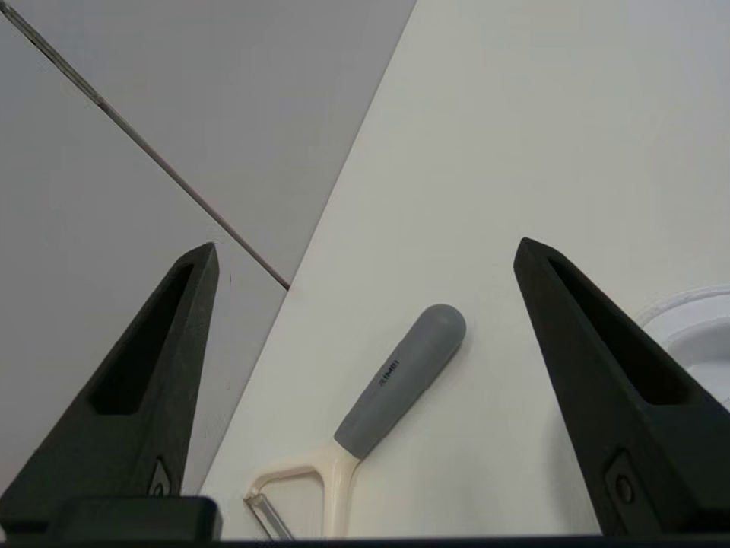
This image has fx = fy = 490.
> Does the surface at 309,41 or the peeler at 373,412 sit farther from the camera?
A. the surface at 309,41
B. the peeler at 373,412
A
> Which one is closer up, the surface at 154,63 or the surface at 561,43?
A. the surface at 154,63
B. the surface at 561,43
A
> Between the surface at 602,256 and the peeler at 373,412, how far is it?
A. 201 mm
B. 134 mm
B
